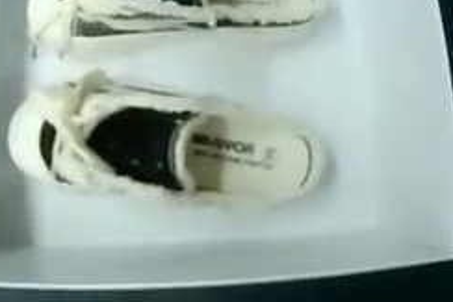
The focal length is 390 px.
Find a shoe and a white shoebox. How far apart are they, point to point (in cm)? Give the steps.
Shoe: at (99, 134), depth: about 28.3 cm
White shoebox: at (362, 82), depth: about 34.4 cm
Gap in the image plane: about 22.9 cm
Depth gap = 34.4 - 28.3 = 6.1 cm
Total distance = sqrt(gap in the image plane^2 + depth gap^2) = sqrt(22.9^2 + 6.1^2) = 23.7 cm
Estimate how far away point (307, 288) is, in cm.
34.8
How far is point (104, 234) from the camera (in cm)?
34.2
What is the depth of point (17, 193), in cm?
33.9
